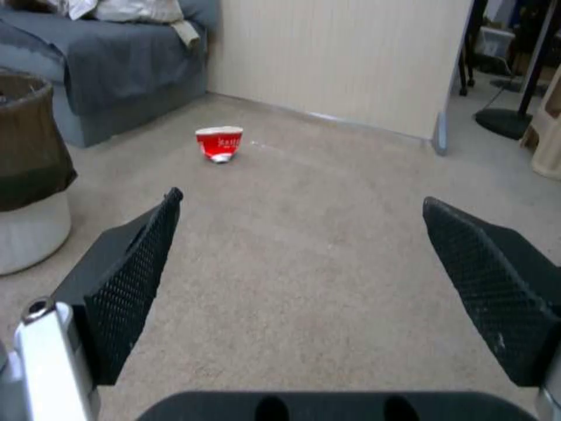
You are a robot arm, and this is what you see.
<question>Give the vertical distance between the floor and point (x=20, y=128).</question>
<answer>20.6 cm</answer>
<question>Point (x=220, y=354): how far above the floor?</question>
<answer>0.0 cm</answer>
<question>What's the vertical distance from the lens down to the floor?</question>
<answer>38.4 cm</answer>
